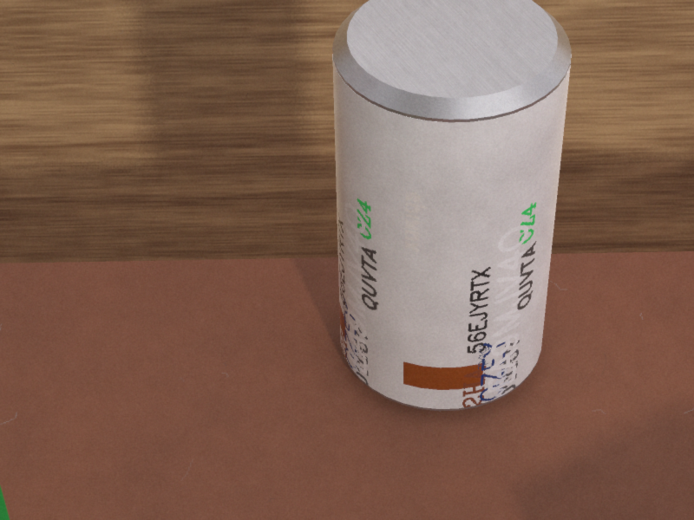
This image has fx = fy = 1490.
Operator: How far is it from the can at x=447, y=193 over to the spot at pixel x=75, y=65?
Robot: 16.5 in.
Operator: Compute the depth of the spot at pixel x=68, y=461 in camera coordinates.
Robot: 18.1 in.
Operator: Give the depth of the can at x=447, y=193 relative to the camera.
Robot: 16.0 in.
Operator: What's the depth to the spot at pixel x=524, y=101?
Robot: 15.5 in.
